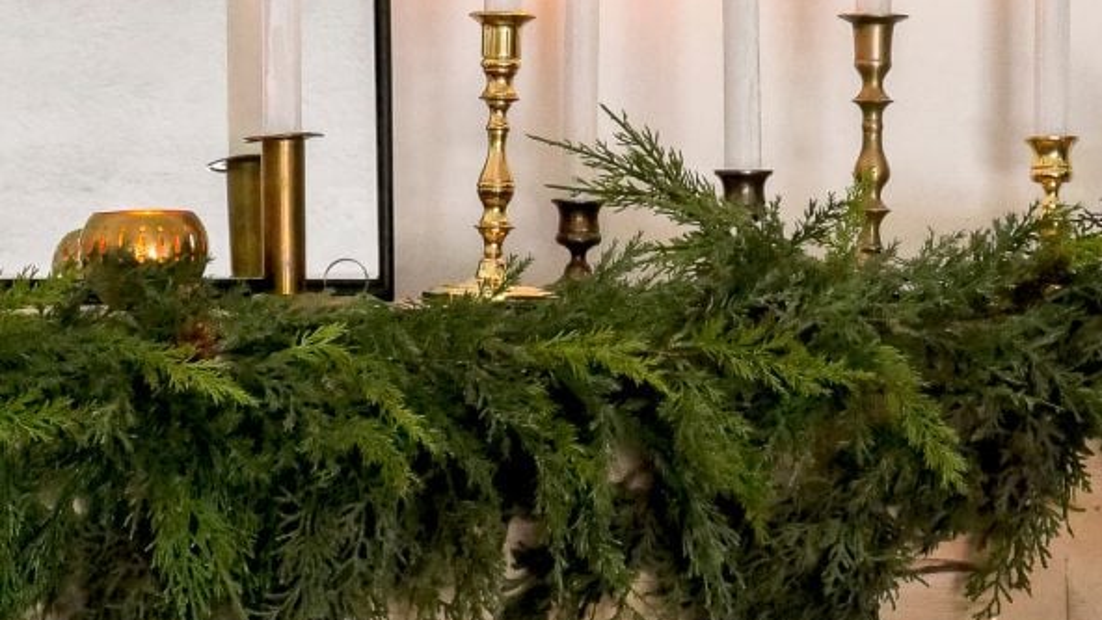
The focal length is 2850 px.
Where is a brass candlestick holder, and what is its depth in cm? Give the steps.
Pixel: (497, 159)
Endpoints: (490, 291), (501, 10)
Apparent size = √((501 − 490)² + (291 − 10)²) = 281 px
Physical size ≈ 17.4 cm
Depth = focal length × physical size ÷ apparent size = 2850 × 17.4 ÷ 281 = 176.5 cm
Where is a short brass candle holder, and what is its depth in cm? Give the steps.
Pixel: (872, 118)
Endpoints: (872, 254), (873, 15)
Apparent size = √((873 − 872)² + (254 − 15)²) = 239 px
Physical size ≈ 15.2 cm
Depth = focal length × physical size ÷ apparent size = 2850 × 15.2 ÷ 239 = 181.3 cm
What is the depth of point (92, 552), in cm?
154.4
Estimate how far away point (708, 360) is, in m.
1.598
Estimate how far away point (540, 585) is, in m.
1.598
